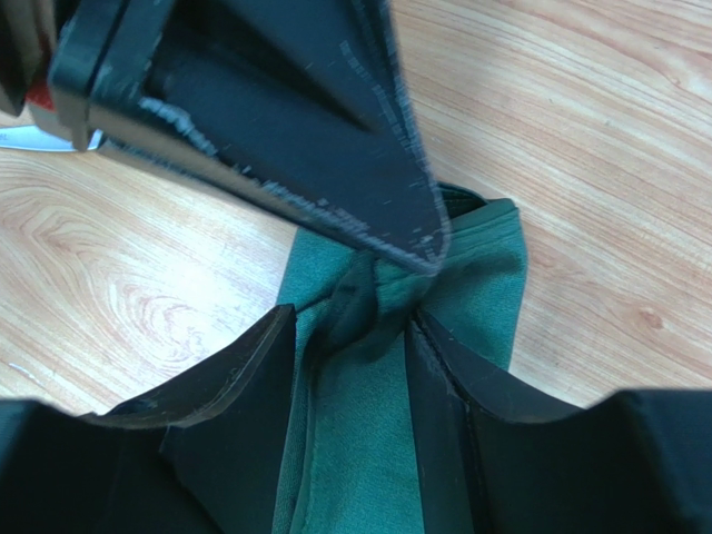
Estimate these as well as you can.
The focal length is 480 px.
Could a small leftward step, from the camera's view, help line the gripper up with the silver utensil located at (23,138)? Yes
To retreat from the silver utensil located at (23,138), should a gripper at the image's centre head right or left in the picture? Right
